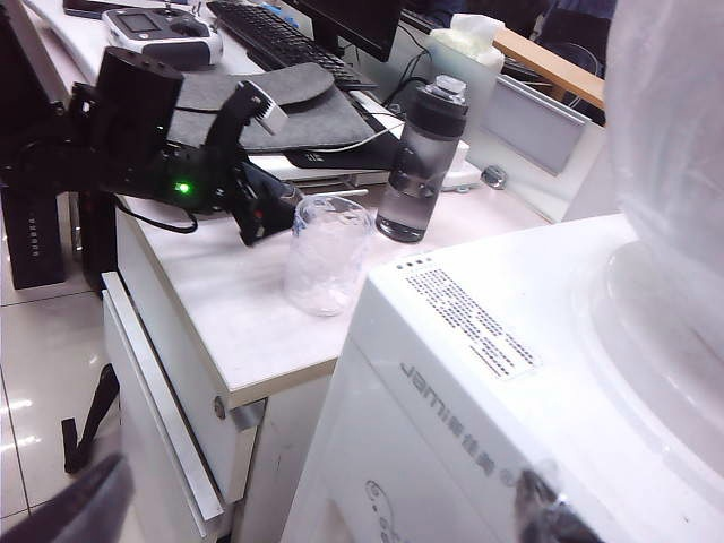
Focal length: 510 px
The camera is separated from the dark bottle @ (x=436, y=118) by 23.8 in.
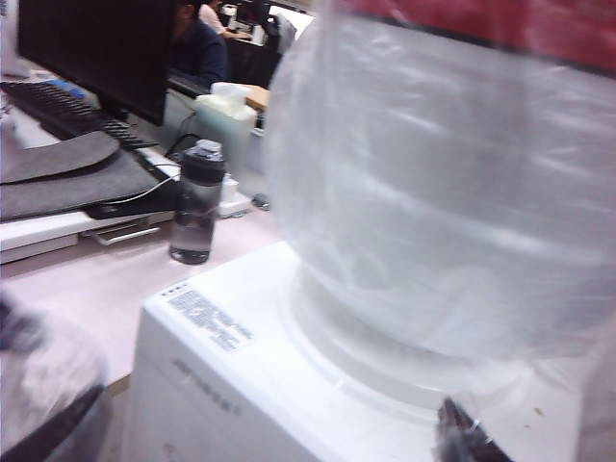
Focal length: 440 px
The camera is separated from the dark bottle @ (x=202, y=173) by 27.4 in.
